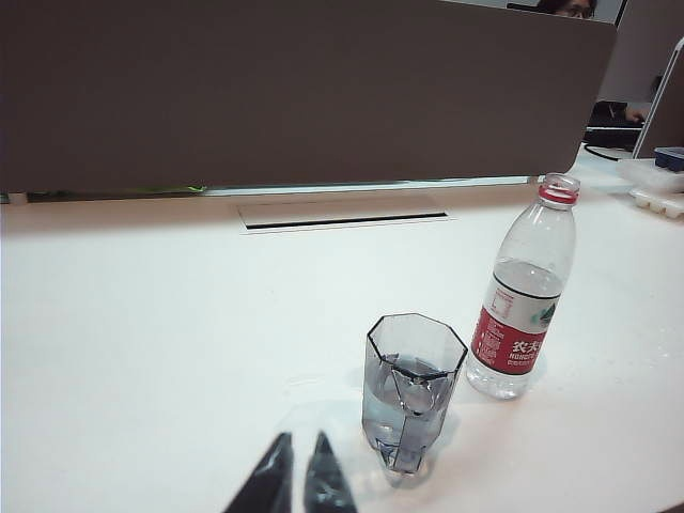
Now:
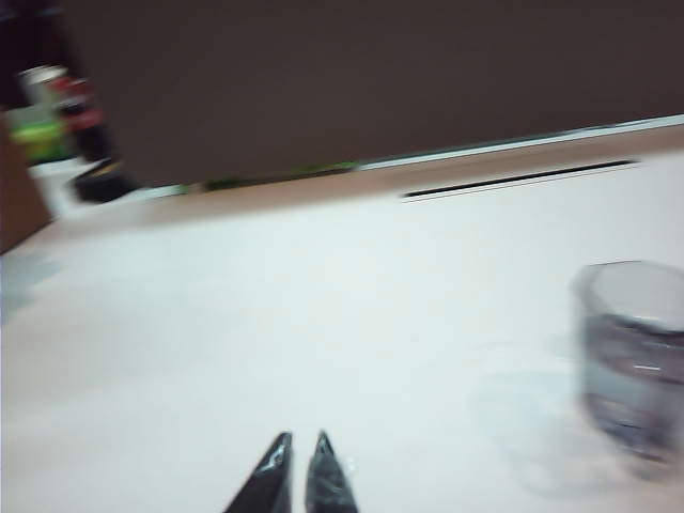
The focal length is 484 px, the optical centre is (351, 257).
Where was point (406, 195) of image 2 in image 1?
[249, 226]
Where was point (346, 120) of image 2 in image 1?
[195, 147]
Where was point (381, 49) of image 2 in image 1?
[233, 87]
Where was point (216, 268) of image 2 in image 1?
[35, 290]
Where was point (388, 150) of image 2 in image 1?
[236, 180]
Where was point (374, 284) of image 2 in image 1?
[206, 315]
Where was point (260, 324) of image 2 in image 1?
[80, 353]
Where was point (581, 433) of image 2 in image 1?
[364, 452]
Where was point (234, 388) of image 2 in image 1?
[45, 421]
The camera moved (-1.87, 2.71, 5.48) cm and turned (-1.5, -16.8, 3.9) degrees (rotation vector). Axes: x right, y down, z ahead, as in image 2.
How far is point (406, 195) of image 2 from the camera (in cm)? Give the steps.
In image 1: (249, 226)
Lens distortion: small
With the camera's turn undone = (249, 226) rotated by (1.5, 16.8, -3.9) degrees = (390, 216)
Parallax in y = 216 − 195 = 21 px
Pixels from centre = 216 − 257 = -41 px
Depth = (focal length × move down − pixels from centre × move ahead) / parallax = (484 × 2.71 − (-41) × 5.48) / 21 = (1311.64 − (-224.68)) / 21 = 1536.32 / 21 = 73.2 cm
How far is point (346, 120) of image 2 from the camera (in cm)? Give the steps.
In image 1: (195, 147)
Lens distortion: small
With the camera's turn undone = (195, 147) rotated by (1.5, 16.8, -3.9) degrees = (334, 145)
Parallax in y = 145 − 120 = 25 px
Pixels from centre = 145 − 257 = -112 px
Depth = (focal length × move down − pixels from centre × move ahead) / parallax = (484 × 2.71 − (-112) × 5.48) / 25 = (1311.64 − (-613.76)) / 25 = 1925.4 / 25 = 77.0 cm
